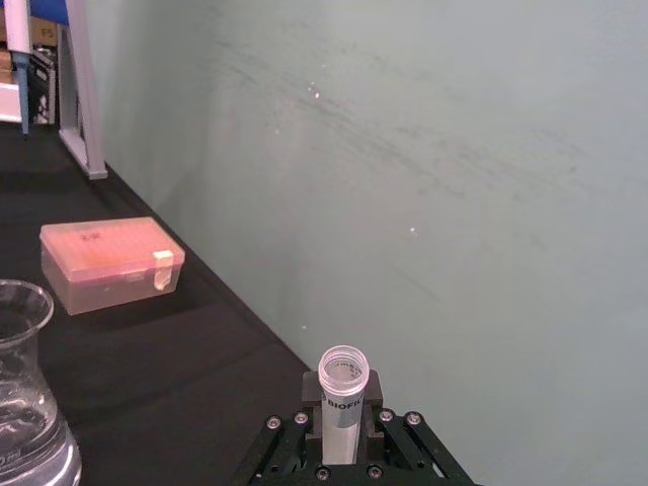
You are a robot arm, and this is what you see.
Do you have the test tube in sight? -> yes
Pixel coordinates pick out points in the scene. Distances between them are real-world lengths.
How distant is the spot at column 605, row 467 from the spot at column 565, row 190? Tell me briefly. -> roughly 16.1 in
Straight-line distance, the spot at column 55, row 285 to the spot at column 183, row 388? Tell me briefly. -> That's roughly 6.7 in.
